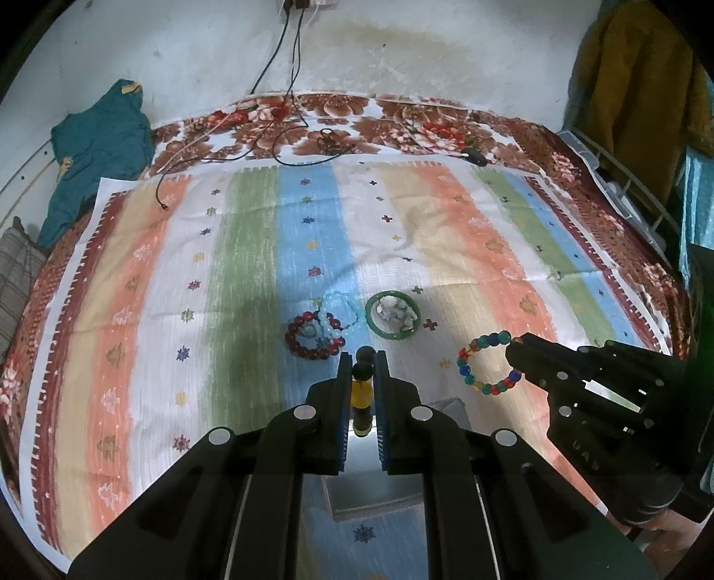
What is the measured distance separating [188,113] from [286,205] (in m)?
0.656

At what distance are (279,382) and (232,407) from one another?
0.206 ft

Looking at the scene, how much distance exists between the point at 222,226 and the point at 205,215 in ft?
0.189

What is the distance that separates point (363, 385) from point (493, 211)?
565 millimetres

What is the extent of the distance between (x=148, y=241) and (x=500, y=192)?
2.618 feet

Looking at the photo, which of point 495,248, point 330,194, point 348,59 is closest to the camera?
point 495,248

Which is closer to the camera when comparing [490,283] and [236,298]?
[236,298]

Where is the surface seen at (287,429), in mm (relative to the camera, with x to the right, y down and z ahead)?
(-21, 37, 67)

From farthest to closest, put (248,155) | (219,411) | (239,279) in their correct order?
(248,155), (239,279), (219,411)

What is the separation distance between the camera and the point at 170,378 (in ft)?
0.878

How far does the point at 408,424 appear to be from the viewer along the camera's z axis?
2.87 inches

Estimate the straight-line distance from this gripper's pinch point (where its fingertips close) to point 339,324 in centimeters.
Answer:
21.8

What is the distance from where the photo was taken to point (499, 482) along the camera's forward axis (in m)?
0.050

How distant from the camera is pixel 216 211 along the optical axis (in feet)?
1.481

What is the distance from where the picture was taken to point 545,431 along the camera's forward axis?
0.271 metres

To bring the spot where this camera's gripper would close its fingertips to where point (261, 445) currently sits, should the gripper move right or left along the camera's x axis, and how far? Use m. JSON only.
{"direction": "left", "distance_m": 0.026}

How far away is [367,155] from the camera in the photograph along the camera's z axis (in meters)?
0.626

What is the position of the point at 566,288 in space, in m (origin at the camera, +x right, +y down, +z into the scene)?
(0.405, -0.012, 0.434)

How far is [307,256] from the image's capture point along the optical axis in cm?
41.1

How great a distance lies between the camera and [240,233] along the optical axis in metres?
0.425

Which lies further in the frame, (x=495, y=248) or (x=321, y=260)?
(x=495, y=248)

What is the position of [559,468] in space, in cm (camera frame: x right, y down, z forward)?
(26.1, 22.9, 23.5)

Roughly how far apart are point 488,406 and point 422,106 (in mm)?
908

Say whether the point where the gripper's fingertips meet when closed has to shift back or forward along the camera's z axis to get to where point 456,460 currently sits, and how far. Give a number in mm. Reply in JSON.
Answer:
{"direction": "back", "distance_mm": 75}

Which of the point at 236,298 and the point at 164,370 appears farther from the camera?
the point at 236,298

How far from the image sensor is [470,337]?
1.144ft

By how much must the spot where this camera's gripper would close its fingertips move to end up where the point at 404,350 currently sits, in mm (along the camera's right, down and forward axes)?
(54, 34, 203)
